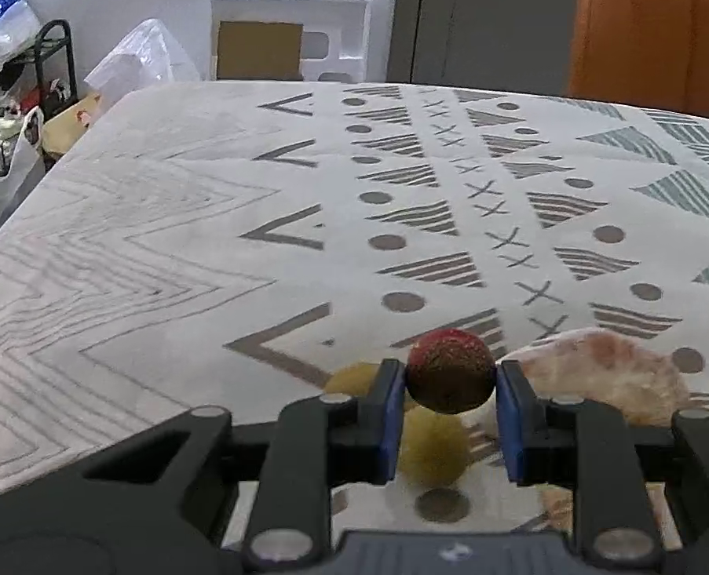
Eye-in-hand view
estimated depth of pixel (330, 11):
150.8 cm
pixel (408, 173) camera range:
35.1 cm
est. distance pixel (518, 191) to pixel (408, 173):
6.8 cm
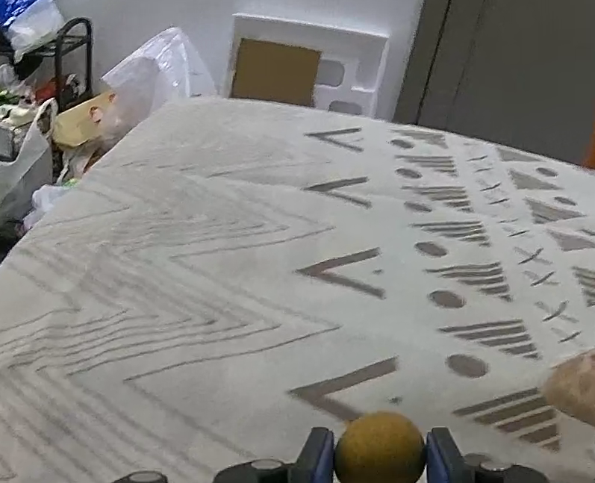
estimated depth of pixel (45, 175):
151.1 cm
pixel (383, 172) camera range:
37.9 cm
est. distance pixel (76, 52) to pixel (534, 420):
178.9 cm
